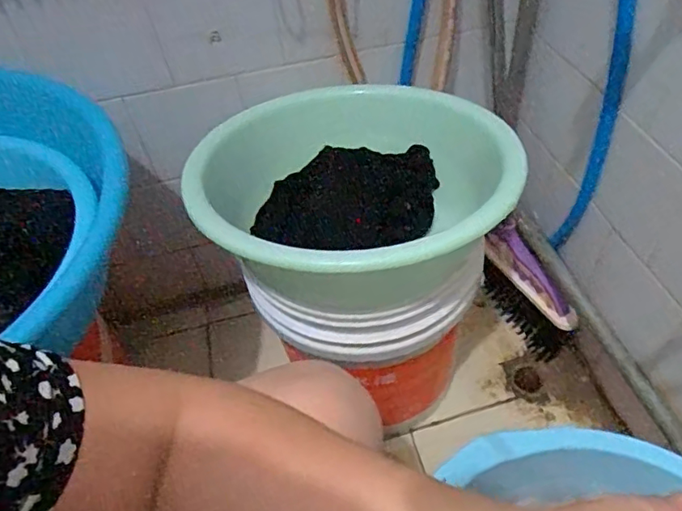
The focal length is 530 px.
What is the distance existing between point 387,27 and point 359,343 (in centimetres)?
44.7

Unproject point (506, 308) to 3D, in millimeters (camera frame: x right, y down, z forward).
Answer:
(300, 95, 948)

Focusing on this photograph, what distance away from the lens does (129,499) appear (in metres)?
0.279

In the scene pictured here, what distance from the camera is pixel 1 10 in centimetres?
62.6

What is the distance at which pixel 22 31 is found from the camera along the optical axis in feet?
2.130

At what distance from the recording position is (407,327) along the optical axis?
1.918 feet

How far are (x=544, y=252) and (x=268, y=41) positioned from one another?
517 millimetres

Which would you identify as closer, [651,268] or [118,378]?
[118,378]

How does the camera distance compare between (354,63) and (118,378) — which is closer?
(118,378)

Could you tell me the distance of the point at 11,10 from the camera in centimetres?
62.5

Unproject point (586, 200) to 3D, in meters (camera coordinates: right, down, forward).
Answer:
(0.346, -0.078, 0.726)

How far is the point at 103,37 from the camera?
2.191 ft

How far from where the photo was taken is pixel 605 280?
29.12 inches

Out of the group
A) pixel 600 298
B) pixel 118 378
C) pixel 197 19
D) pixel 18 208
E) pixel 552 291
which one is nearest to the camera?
pixel 118 378

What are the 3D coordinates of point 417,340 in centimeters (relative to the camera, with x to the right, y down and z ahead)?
(8.8, 9.6, 60.6)

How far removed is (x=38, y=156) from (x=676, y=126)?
27.93 inches

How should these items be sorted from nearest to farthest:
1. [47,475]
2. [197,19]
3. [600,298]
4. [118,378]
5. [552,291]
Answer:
[47,475], [118,378], [197,19], [600,298], [552,291]

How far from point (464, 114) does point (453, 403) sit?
47.6 centimetres

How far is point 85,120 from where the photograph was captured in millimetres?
599

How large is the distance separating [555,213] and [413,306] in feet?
1.151

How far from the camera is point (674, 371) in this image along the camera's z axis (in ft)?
2.100

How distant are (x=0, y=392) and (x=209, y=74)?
0.574 m

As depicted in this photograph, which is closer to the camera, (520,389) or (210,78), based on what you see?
(210,78)
